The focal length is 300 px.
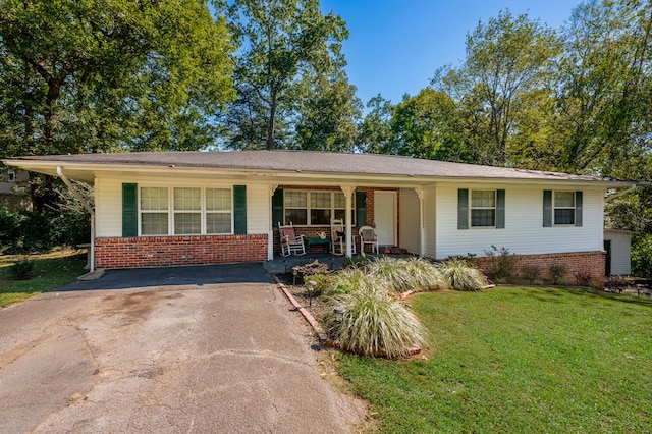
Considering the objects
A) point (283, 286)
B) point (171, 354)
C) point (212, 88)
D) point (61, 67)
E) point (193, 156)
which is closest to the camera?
point (171, 354)

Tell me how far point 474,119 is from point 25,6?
24.9 metres

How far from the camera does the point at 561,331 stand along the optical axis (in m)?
4.59

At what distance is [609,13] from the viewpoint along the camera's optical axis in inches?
608

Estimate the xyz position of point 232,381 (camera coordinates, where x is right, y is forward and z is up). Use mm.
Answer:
(-883, 2830, -1558)

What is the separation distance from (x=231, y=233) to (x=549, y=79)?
20822 mm

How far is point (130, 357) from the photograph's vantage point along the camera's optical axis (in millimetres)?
3268

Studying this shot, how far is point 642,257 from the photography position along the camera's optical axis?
509 inches

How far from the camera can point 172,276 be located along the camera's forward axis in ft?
22.7

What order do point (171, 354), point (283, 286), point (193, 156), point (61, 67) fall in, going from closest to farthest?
point (171, 354), point (283, 286), point (193, 156), point (61, 67)

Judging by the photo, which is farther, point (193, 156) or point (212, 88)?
point (212, 88)

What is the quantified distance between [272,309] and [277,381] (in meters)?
2.11

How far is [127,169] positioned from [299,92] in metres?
17.9

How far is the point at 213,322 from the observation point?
14.1 feet

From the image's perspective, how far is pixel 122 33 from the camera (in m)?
14.8

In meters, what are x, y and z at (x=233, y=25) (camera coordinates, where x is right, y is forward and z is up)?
(-6.57, 21.30, 13.61)

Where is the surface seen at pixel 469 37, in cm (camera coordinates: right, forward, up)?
(946, 1975, 1188)

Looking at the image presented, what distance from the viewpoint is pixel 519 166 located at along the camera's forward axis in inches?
790

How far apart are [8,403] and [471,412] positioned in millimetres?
3862

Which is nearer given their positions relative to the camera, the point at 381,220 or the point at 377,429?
the point at 377,429

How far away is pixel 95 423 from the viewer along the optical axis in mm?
2246

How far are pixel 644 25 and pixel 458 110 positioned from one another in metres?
9.47

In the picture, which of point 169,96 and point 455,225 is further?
point 169,96
